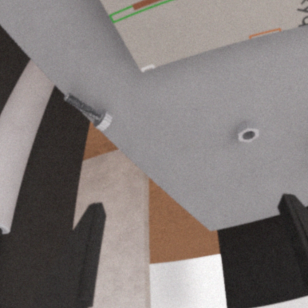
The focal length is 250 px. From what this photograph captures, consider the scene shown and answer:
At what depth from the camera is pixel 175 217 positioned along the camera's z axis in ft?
8.14

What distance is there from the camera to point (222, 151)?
0.22 meters

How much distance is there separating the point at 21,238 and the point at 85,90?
0.40 m

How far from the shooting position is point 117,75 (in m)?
0.15

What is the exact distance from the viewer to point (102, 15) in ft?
0.38

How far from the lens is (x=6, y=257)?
38.4cm

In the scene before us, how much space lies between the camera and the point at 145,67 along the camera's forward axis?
0.423 feet

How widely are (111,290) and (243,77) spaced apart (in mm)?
1166

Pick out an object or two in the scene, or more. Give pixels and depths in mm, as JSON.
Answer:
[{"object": "bolt", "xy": [99, 117], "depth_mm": 167}, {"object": "nut", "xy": [247, 127], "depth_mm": 178}]

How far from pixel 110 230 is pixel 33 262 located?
32.38 inches

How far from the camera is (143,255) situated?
108.5 cm

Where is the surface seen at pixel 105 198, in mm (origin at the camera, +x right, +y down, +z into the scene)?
(-264, 242, 1363)

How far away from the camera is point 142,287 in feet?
3.29

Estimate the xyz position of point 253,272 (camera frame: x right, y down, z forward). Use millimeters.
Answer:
(183, 228, 423)
